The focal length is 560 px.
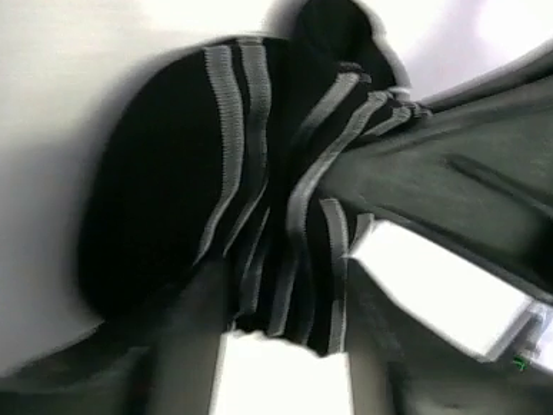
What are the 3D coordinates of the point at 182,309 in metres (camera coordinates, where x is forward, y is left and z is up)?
(0.103, 0.017, -0.019)

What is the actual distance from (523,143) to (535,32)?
0.659 ft

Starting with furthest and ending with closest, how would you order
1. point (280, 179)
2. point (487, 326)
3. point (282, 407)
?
point (487, 326), point (282, 407), point (280, 179)

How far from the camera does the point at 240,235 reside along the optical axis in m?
0.144

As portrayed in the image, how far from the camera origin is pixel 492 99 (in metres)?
0.152

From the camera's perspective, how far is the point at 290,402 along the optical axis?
22.4 cm

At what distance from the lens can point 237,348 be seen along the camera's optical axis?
0.182 metres

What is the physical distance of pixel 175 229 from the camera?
0.423ft

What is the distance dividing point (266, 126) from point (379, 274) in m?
0.131

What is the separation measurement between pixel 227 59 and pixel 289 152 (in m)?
0.028

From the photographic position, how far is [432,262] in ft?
0.982

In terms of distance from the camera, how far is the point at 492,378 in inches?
2.72

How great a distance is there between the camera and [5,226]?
10.7cm

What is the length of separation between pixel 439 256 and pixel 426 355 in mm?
234

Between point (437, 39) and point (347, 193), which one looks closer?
point (347, 193)

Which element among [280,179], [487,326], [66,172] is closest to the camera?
[66,172]

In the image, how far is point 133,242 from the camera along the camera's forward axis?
0.407 feet

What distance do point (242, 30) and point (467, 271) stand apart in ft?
0.900

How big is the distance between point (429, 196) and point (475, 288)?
257mm

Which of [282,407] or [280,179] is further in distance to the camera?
[282,407]

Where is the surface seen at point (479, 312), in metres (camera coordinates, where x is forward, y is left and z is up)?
(0.423, -0.156, -0.081)

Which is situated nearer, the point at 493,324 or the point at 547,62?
the point at 547,62

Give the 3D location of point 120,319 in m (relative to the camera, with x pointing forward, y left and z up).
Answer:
(0.099, 0.027, -0.019)
